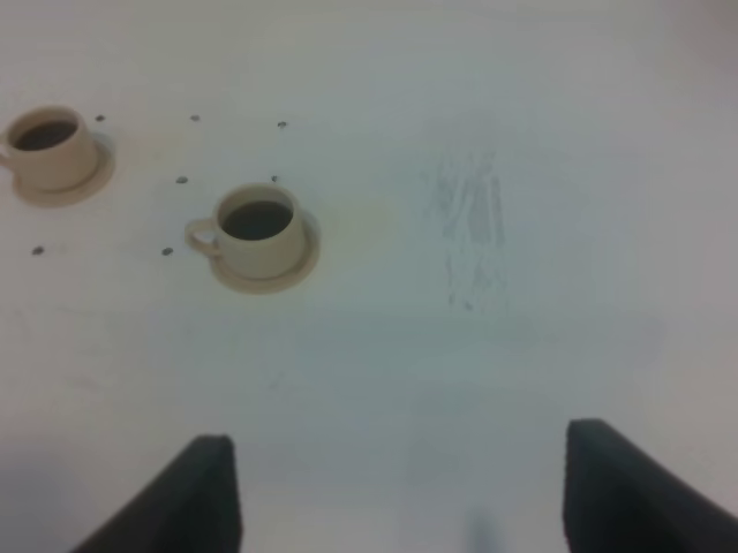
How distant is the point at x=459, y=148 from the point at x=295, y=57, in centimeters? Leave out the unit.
19.1
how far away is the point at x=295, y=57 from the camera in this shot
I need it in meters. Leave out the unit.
0.629
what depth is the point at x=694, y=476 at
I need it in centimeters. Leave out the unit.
36.0
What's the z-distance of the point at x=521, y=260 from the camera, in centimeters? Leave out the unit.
46.0
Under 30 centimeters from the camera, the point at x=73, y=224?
no
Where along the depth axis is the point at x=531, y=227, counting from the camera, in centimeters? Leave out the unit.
47.9
